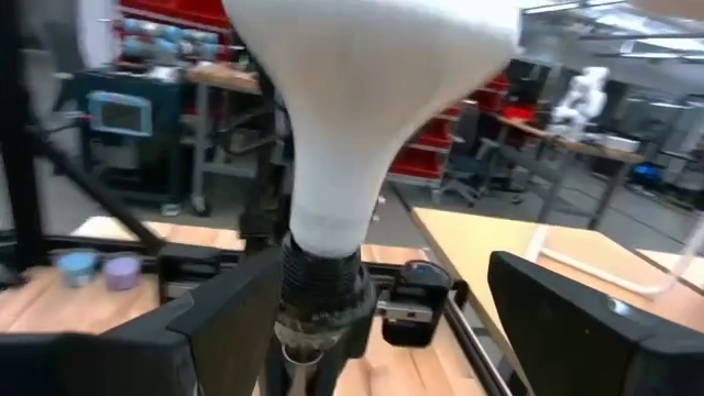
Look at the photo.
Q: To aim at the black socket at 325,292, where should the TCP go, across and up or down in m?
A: left: 0.023 meters / down: 0.033 meters
